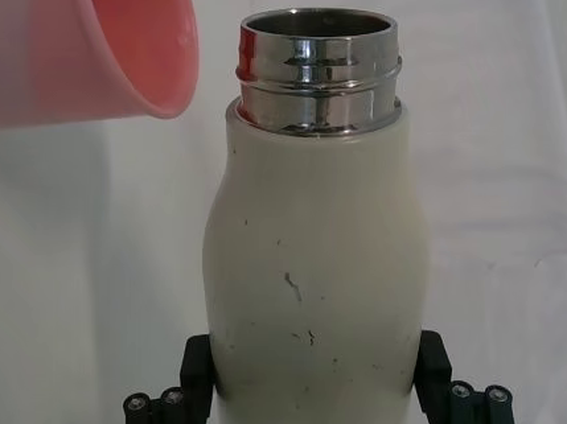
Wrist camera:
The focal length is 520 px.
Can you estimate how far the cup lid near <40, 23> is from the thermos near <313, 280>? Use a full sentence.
The distance separating the thermos near <313, 280> and the cup lid near <40, 23> is roughly 3.5 inches.
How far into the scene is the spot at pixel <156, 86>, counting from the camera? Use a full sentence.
In camera coordinates, the spot at pixel <156, 86> has a depth of 6.5 inches.
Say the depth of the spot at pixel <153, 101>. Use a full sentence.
Measured from the camera, the spot at pixel <153, 101> is 6.2 inches away.
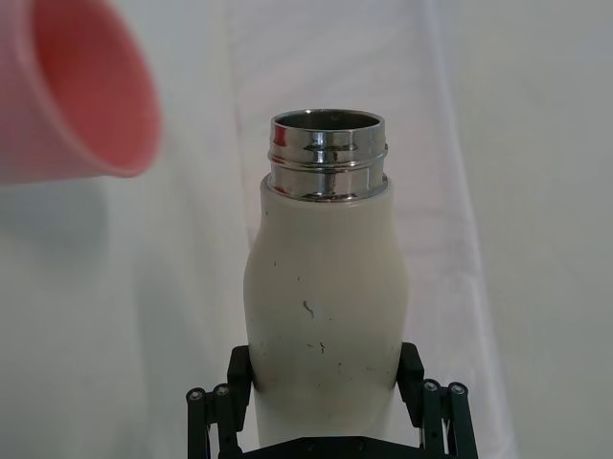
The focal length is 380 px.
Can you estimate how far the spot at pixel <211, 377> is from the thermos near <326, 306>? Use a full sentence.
The distance separating the thermos near <326, 306> and the spot at pixel <211, 377> is roughly 10.7 inches.
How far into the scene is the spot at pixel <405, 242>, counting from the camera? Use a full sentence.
In camera coordinates, the spot at pixel <405, 242> has a depth of 19.0 inches.
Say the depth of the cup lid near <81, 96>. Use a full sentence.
Measured from the camera, the cup lid near <81, 96> is 6.2 inches away.
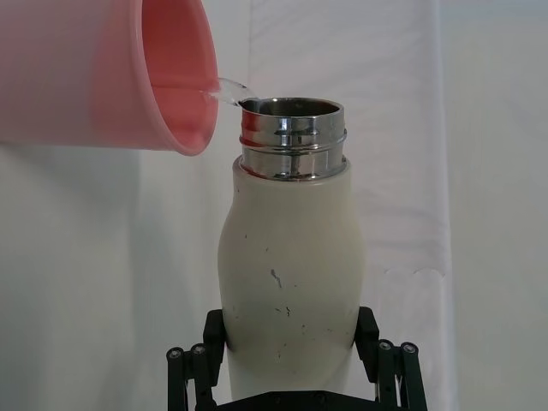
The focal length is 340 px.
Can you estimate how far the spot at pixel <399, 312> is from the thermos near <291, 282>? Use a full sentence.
The distance separating the thermos near <291, 282> and the spot at pixel <399, 312> is roughly 15.3 inches.
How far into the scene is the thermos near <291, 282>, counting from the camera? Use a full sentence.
In camera coordinates, the thermos near <291, 282> has a depth of 5.0 inches.
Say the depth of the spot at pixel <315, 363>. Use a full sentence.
Measured from the camera, the spot at pixel <315, 363> is 5.7 inches away.
